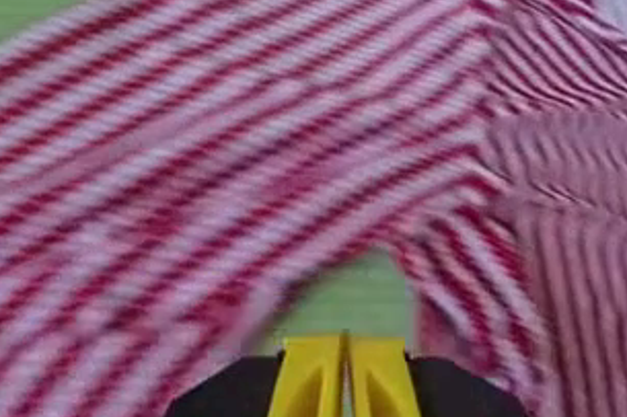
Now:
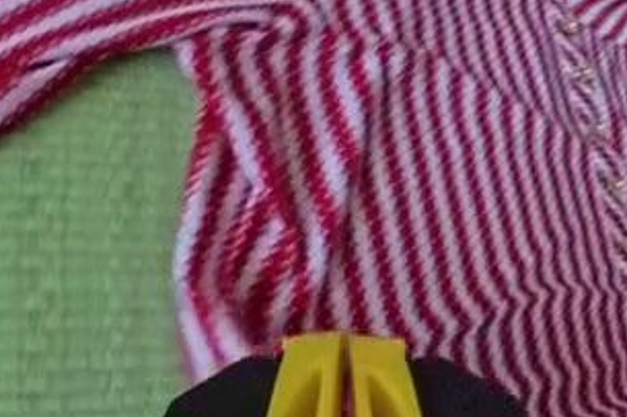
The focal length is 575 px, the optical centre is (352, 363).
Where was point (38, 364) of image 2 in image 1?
out of view
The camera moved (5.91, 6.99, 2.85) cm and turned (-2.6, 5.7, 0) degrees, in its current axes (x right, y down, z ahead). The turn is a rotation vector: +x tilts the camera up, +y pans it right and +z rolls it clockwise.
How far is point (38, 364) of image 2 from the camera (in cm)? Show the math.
Same point in image 1: out of view, so can't triangulate
Depth by eye: about 19.2 cm
